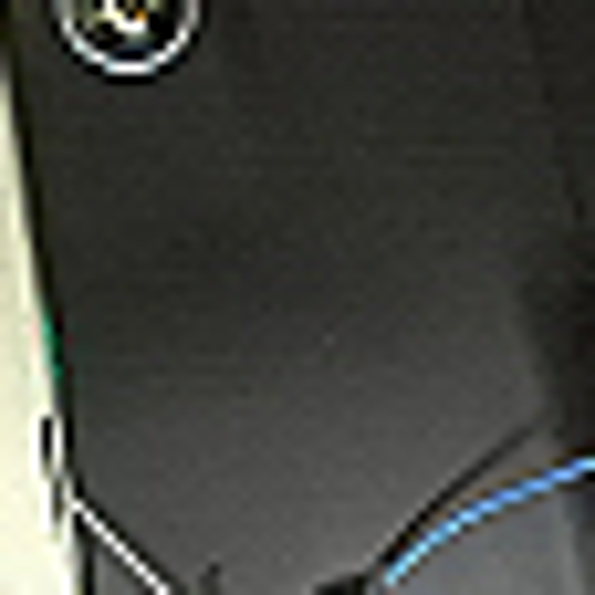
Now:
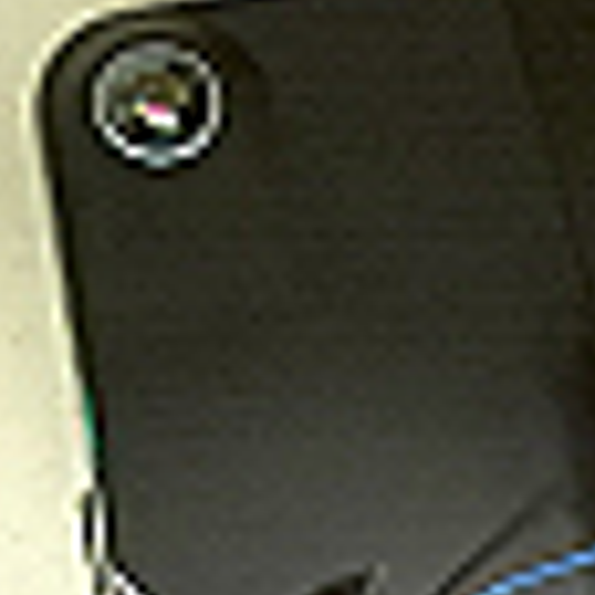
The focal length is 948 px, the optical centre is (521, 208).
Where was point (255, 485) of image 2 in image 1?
[227, 409]
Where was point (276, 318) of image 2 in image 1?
[251, 237]
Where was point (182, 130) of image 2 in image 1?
[152, 37]
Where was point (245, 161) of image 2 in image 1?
[220, 71]
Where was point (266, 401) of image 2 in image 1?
[239, 323]
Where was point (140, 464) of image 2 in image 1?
[104, 385]
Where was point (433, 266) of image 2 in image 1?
[417, 187]
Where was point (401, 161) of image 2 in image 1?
[385, 76]
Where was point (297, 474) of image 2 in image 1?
[271, 400]
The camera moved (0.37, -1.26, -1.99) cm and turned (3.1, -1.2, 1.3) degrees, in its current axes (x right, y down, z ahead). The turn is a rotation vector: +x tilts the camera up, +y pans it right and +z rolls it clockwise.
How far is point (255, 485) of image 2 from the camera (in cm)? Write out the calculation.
Same point in image 1: (227, 409)
Lens distortion: small
Without the rotation = (227, 409) rotated by (-3.1, 1.2, -1.3) degrees = (250, 468)
Parallax in y = 468 - 485 = -17 px
Pixels from centre = 468 - 208 = 260 px
Depth = (focal length * move down - pixels from centre * move ahead) / parallax = (948 * (-1.26) - 260 * (-1.99)) / (-17) = (-1194.48 - (-517.4)) / (-17) = -677.08 / (-17) = 39.8 cm
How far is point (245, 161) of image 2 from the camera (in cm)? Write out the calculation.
Same point in image 1: (220, 71)
Lens distortion: small
Without the rotation = (220, 71) rotated by (-3.1, 1.2, -1.3) degrees = (241, 130)
Parallax in y = 130 - 161 = -31 px
Pixels from centre = 130 - 208 = -78 px
Depth = (focal length * move down - pixels from centre * move ahead) / parallax = (948 * (-1.26) - (-78) * (-1.99)) / (-31) = (-1194.48 - 155.22) / (-31) = -1349.7 / (-31) = 43.5 cm
